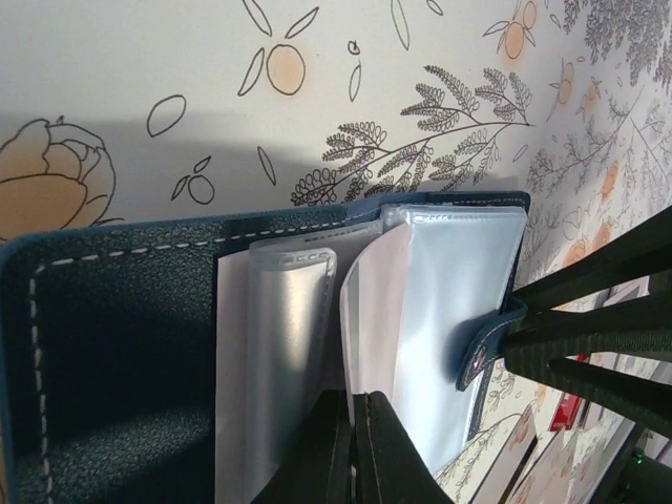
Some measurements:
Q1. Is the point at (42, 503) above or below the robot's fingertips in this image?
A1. Below.

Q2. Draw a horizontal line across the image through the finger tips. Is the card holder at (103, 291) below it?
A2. No.

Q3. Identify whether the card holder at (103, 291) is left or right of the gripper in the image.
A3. Left.

